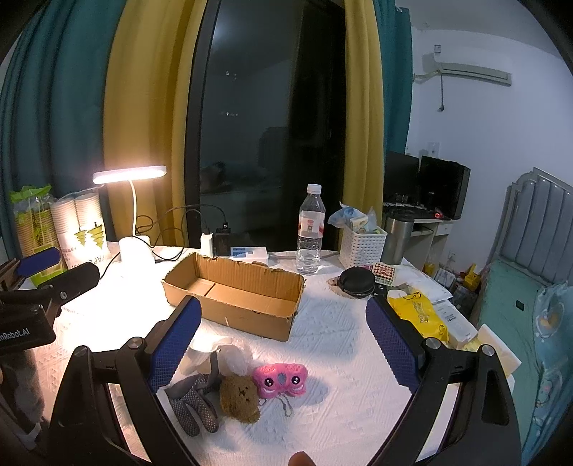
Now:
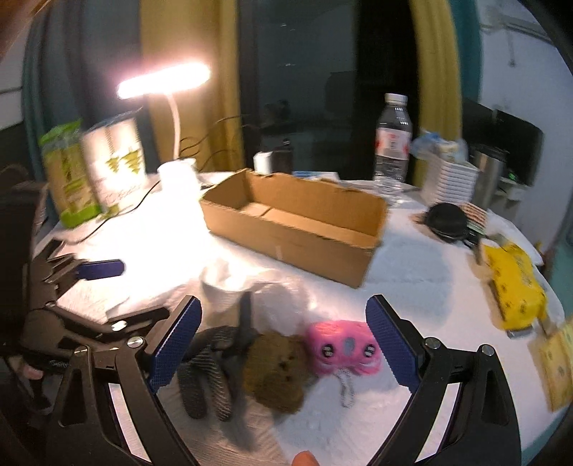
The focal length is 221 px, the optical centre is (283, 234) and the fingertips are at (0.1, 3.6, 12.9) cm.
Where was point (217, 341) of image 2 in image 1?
[198, 383]
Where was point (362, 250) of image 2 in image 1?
[284, 319]
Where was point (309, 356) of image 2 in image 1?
[258, 387]
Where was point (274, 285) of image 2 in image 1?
[229, 346]
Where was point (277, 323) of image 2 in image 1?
[235, 369]
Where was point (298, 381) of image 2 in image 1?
[254, 401]
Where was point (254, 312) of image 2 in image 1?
[220, 363]
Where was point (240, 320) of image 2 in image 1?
[212, 369]
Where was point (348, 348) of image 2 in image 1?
[282, 380]
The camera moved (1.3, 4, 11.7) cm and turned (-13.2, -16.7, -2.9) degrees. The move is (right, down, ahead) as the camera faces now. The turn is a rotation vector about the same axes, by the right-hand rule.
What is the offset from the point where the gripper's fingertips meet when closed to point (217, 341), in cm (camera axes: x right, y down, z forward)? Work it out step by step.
Same point in image 1: (198, 383)
Lens distortion: too large to triangulate
Depth ≈ 17.2 cm
Right of the camera ≈ -5.8 cm
Down from the camera ≈ 9.4 cm
From the fingertips = (right, down, depth) − fingertips = (-5.8, 9.4, 17.2) − (0.1, 3.6, 12.9) = (-5.9, 5.8, 4.3) cm
Is that point where the fingertips would close? no
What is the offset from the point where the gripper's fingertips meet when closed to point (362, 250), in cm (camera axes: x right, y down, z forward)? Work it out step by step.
Same point in image 1: (284, 319)
Lens distortion: too large to triangulate
Depth ≈ 20.9 cm
Right of the camera ≈ 7.9 cm
Down from the camera ≈ 1.6 cm
From the fingertips = (right, down, depth) − fingertips = (7.9, 1.6, 20.9) − (0.1, 3.6, 12.9) = (7.8, -2.0, 8.0) cm
Is that point where the fingertips would close? no
